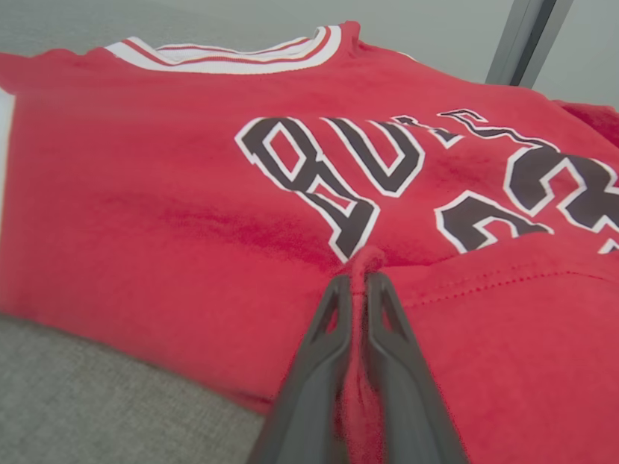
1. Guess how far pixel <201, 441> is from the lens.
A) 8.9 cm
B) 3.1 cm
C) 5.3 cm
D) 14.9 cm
A
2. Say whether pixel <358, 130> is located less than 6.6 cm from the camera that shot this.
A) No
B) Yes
A
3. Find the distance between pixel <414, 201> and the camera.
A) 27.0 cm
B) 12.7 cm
B
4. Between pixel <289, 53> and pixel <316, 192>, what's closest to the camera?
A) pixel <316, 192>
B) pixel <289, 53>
A
